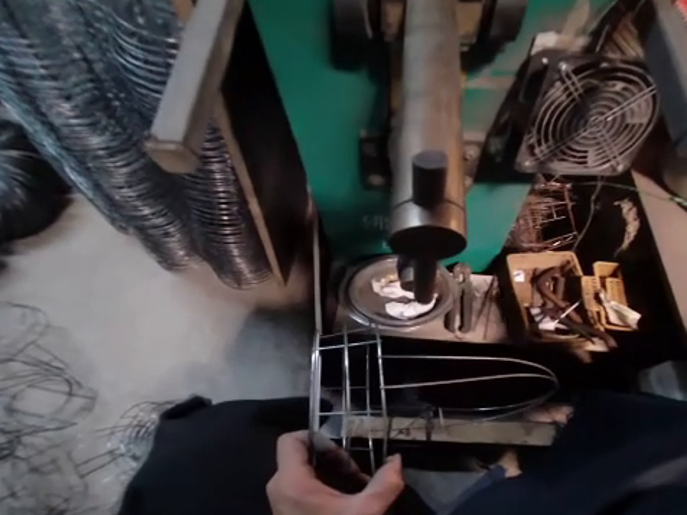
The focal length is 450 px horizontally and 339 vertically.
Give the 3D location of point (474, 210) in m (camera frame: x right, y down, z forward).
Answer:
(0.225, -0.105, 0.765)

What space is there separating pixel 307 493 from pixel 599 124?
54.5cm

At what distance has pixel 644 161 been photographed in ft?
2.68

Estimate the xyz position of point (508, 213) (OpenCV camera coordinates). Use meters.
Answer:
(0.283, -0.098, 0.761)

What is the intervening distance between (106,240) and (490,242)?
1025 mm

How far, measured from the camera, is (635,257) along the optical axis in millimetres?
774

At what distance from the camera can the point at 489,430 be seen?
76.1cm

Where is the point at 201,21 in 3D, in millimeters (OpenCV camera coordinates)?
(-109, -249, 434)

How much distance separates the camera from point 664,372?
2.139 feet

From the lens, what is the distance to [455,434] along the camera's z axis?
2.504 feet

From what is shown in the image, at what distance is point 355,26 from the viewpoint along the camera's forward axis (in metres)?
0.44

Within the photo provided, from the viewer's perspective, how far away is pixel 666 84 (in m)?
0.33

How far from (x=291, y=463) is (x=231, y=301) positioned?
89.4 centimetres

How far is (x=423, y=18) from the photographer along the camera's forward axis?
0.35m

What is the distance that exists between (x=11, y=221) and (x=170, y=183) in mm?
579

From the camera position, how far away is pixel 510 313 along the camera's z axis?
33.61 inches

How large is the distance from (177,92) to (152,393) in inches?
35.61
